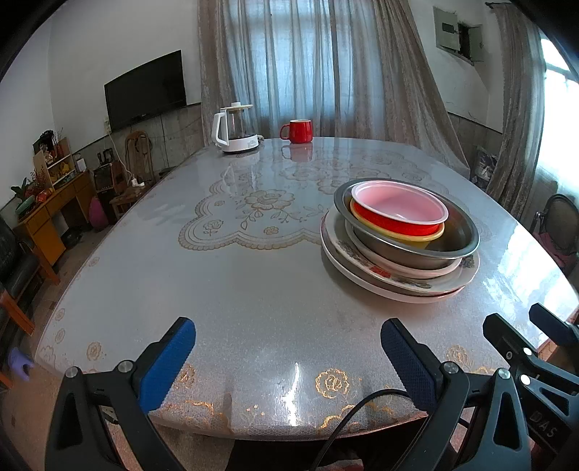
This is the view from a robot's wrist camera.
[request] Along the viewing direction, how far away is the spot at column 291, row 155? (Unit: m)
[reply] 0.640 m.
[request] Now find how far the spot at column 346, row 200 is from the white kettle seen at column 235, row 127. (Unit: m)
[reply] 0.619 m.
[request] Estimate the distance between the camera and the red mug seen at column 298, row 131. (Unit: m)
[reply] 0.748 m.
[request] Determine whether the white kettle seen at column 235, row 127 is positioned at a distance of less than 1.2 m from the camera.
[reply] Yes.
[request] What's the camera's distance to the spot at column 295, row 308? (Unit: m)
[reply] 0.218 m.
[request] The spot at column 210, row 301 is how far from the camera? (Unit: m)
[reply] 0.227 m.
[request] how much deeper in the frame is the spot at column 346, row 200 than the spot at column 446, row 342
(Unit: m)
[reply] 0.068 m.
